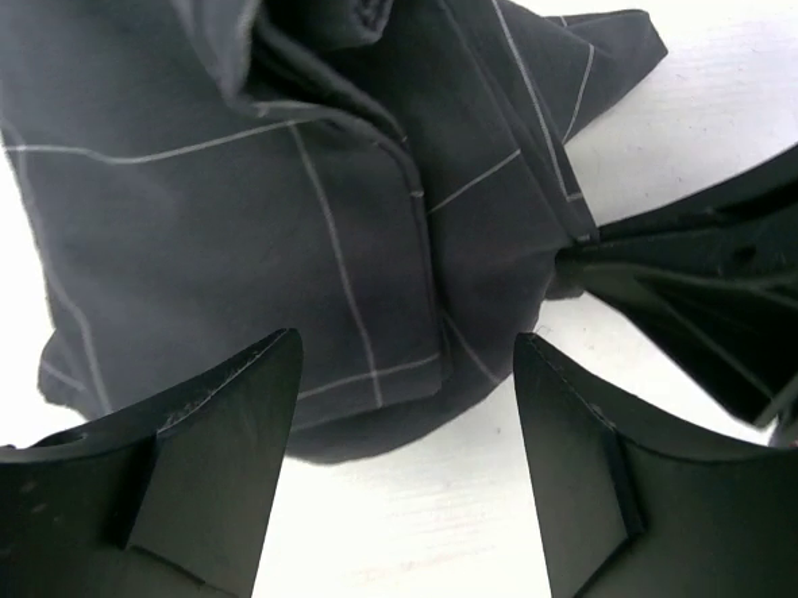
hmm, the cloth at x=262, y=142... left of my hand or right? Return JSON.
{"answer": "left"}
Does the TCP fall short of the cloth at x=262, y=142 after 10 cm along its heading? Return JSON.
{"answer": false}
